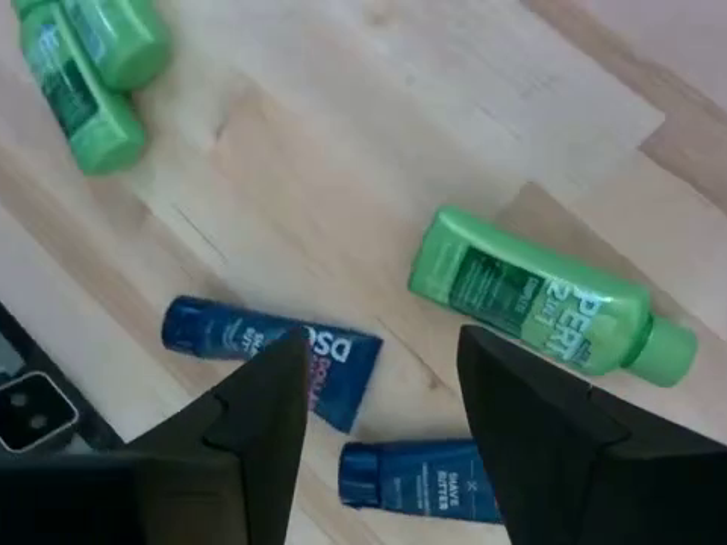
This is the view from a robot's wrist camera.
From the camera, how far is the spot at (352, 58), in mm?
Approximately 203 mm.
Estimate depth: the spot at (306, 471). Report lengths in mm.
Approximately 257 mm.
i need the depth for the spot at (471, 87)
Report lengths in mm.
Approximately 189 mm.
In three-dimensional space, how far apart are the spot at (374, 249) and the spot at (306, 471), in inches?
Approximately 5 in.
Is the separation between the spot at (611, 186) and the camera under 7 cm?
No.
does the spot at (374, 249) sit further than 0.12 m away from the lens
Yes.
